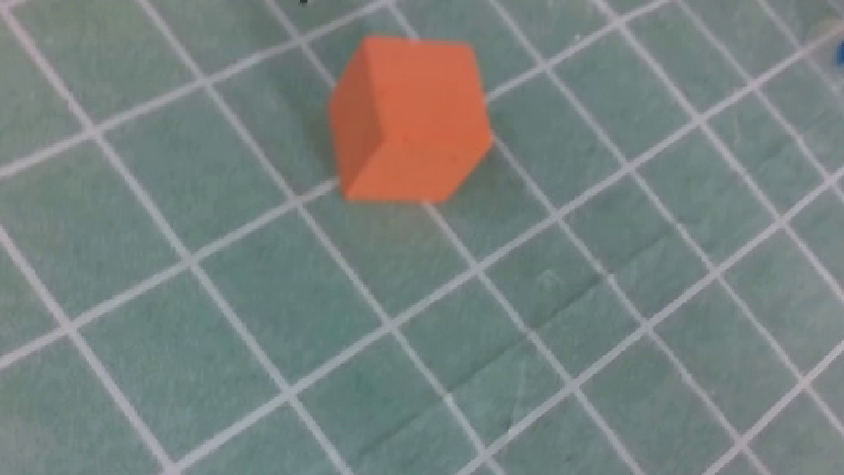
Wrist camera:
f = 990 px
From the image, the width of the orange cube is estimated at 5.2 cm.
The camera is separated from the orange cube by 29.0 cm.
